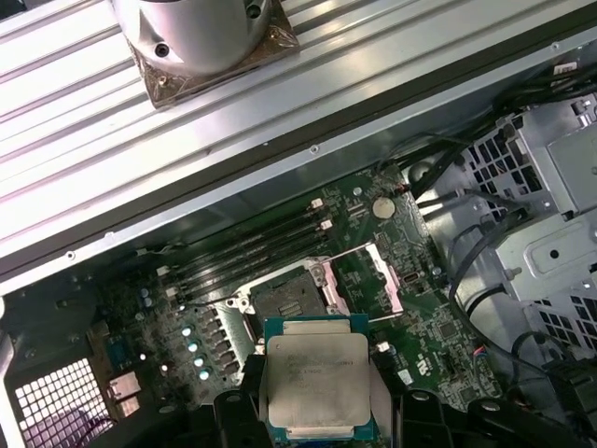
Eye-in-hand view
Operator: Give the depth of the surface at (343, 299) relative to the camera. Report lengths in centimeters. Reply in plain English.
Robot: Estimated at 32.1 cm.
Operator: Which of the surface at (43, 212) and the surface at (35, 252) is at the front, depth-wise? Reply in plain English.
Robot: Pretty sure it's the surface at (35, 252).
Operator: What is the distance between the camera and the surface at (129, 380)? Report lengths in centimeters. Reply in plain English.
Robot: It's roughly 30.2 cm from the lens.
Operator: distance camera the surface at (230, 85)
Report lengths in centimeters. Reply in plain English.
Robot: Roughly 37.4 cm from the viewpoint.
